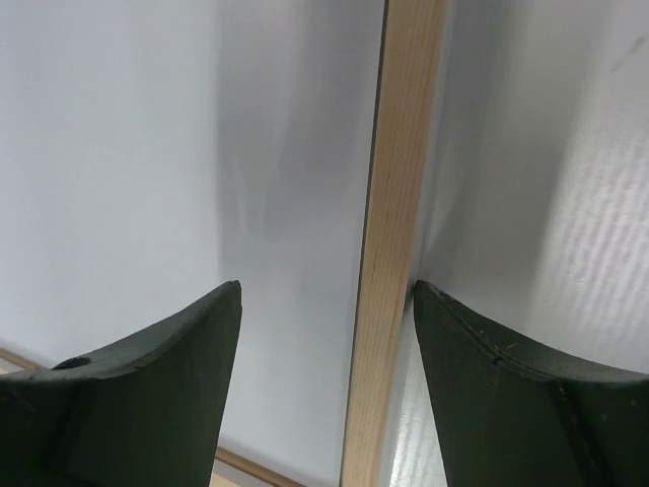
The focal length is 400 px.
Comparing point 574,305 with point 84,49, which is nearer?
point 574,305

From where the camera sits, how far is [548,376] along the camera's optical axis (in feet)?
0.205

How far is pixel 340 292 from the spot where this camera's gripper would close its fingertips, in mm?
24

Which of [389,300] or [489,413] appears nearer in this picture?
[489,413]

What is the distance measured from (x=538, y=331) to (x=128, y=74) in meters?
0.211

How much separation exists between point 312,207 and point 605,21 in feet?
0.369

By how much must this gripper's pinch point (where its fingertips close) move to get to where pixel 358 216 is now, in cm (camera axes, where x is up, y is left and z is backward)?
(2.6, -1.3, -0.9)

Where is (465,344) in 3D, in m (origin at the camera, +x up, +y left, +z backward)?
(-0.025, -0.032, -0.093)

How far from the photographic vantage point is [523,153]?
13.0 centimetres

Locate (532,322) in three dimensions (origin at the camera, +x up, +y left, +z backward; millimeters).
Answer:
(-30, -76, -146)

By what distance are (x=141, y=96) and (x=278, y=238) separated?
0.314 ft

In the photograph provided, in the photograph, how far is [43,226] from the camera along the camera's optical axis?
24.7 cm

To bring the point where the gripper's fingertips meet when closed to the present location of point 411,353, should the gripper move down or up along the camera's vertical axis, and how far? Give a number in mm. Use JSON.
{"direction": "down", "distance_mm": 30}

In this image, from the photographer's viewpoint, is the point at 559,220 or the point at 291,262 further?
the point at 291,262

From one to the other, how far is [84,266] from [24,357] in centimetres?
12.9

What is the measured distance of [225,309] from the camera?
130 mm

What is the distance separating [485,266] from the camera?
0.478ft

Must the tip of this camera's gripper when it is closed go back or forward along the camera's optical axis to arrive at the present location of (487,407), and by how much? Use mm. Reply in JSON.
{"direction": "back", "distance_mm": 68}

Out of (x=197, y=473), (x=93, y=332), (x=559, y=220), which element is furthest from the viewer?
(x=93, y=332)

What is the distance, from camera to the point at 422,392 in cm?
17.1

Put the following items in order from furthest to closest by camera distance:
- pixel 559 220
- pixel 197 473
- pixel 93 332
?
pixel 93 332, pixel 559 220, pixel 197 473

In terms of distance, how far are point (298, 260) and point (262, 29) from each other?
0.310 ft

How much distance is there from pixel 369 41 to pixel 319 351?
0.431 feet

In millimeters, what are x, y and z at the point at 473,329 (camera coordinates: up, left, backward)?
(-21, -35, -95)

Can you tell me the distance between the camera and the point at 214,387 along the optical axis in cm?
11.7

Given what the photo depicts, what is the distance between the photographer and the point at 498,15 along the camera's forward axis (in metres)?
0.123

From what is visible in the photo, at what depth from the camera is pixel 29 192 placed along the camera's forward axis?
0.242 m
